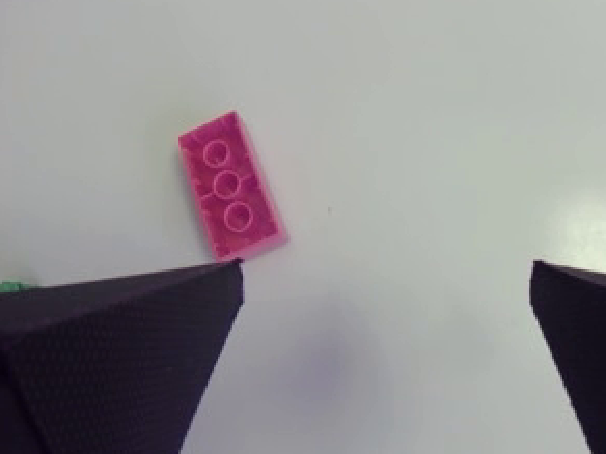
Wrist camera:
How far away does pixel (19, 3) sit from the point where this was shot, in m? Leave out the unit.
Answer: 0.296
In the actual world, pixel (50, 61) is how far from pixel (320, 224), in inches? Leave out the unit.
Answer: 8.5
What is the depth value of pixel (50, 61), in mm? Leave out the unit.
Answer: 274
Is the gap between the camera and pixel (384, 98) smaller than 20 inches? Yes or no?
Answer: yes
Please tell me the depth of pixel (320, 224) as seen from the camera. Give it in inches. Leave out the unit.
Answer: 8.7
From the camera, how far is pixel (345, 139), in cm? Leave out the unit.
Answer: 22.5
